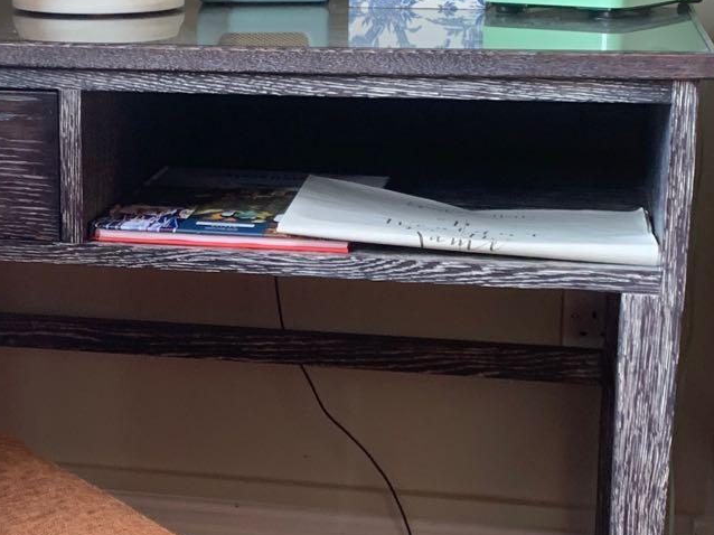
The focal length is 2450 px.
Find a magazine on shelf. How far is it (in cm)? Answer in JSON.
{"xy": [470, 224], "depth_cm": 175.0}
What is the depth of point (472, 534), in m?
2.338
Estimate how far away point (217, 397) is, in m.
2.395
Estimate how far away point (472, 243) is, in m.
1.717
